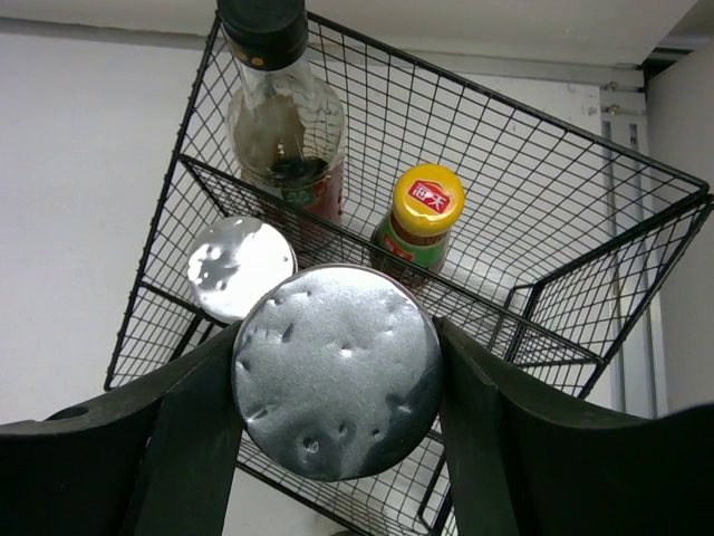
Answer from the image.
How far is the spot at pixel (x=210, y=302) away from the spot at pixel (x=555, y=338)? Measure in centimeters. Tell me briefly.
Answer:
~17.7 centimetres
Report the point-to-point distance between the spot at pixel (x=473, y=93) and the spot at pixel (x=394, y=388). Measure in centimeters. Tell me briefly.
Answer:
Close to 43.8 centimetres.
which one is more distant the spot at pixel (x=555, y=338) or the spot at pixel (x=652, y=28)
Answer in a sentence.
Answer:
The spot at pixel (x=652, y=28) is farther.
